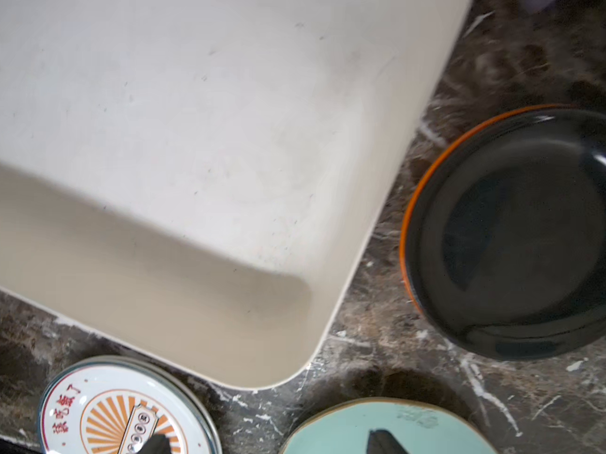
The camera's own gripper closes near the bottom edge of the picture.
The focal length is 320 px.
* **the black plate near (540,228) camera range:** 21.0 cm
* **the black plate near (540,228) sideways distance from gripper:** 18.3 cm right
